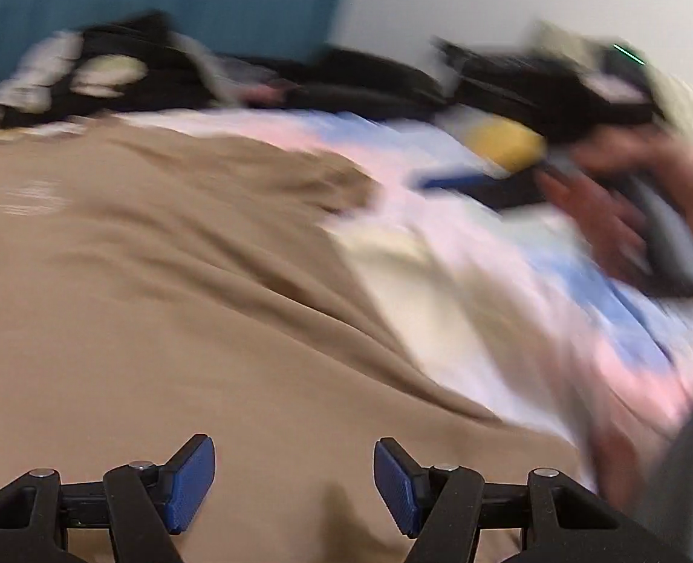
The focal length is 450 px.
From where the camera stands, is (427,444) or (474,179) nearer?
(427,444)

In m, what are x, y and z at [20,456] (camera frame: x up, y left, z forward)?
(-0.076, 0.146, 0.154)

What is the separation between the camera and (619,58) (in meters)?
1.112

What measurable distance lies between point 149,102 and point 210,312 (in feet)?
3.188

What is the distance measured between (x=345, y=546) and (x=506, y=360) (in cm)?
22.4

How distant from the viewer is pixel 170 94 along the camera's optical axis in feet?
3.534

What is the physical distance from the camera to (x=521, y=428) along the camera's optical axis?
283 mm

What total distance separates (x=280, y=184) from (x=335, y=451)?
1.147 ft

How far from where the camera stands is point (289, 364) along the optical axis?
265 mm

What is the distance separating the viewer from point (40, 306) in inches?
9.46

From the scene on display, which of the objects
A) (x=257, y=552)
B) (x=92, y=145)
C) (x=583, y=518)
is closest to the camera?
(x=583, y=518)

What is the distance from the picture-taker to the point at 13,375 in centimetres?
18.9

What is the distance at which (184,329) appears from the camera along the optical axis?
260 mm

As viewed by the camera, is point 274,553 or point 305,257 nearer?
point 274,553

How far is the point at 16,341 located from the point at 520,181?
1.117 feet

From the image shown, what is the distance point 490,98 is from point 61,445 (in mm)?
305

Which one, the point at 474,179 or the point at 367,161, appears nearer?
the point at 474,179

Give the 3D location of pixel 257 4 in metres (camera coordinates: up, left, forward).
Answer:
(1.144, 0.319, 1.577)

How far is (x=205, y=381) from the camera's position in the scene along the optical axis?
232 mm

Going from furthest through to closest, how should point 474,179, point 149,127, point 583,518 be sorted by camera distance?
point 149,127
point 474,179
point 583,518

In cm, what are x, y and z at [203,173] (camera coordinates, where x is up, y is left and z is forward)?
(12.6, 16.0, 49.1)

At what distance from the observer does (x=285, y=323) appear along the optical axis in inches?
11.84

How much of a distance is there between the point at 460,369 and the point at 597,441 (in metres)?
0.133
